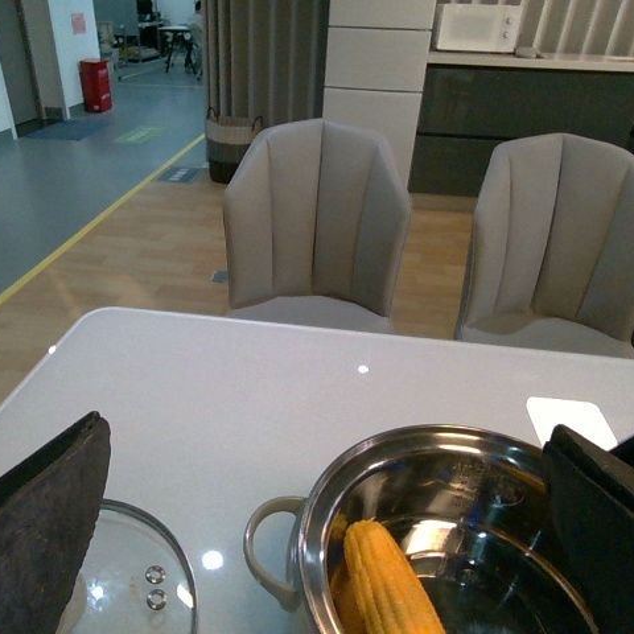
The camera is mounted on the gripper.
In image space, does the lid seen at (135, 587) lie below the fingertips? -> Yes.
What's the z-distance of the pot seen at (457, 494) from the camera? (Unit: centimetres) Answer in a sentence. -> Along the camera's viewing axis, the pot seen at (457, 494) is 41.4 centimetres out.
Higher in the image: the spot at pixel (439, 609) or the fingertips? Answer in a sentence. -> The fingertips are higher in the image.
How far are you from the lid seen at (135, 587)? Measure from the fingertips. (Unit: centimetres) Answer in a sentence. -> The lid seen at (135, 587) lies roughly 42.7 centimetres from the fingertips.
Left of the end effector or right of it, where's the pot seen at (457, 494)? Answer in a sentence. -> The side of the gripper that the pot seen at (457, 494) is on is the right.
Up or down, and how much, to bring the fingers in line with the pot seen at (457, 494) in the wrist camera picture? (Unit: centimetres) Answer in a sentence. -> In the wrist camera image, the vertical offset of the pot seen at (457, 494) from the gripper's pointing line is 25.4 centimetres down.
